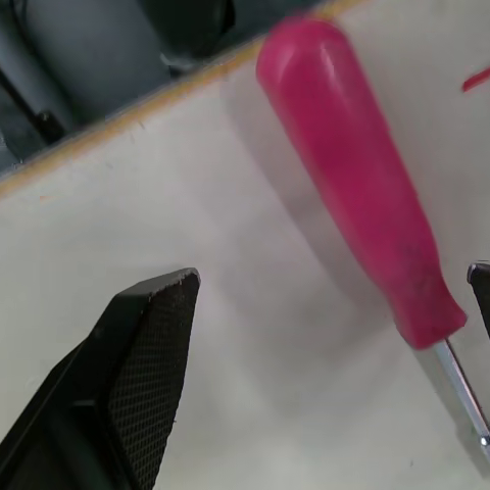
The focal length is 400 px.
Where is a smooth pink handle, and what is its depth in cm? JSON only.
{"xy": [311, 77], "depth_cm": 7.9}
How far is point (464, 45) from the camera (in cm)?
9.6
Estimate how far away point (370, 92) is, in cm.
8.7
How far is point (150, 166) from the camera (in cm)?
9.7
